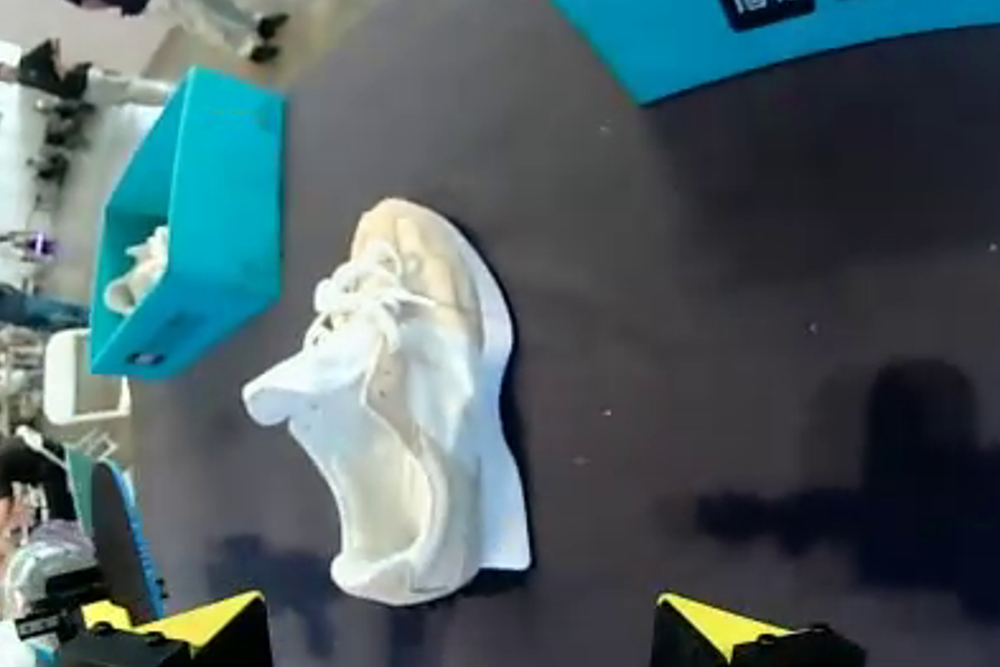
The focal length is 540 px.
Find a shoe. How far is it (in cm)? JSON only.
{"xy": [390, 393], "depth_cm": 29.1}
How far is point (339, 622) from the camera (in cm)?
47.1
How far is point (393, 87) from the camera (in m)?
0.46
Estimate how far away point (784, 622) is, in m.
0.24
